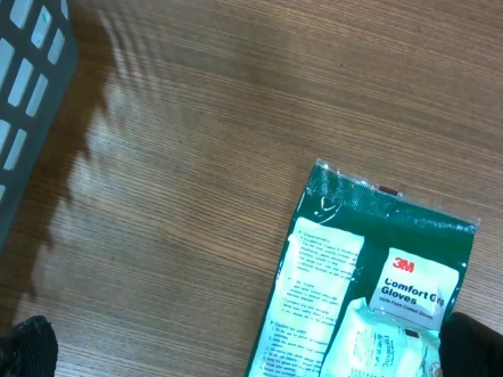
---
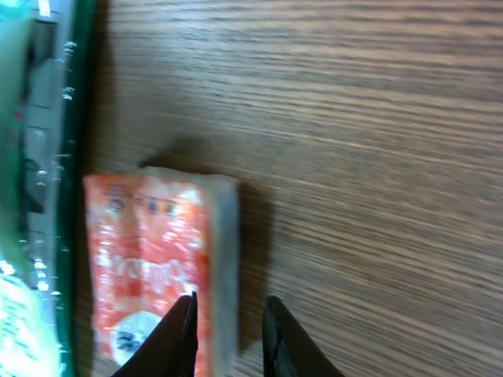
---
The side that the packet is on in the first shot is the right.
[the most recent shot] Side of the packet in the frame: left.
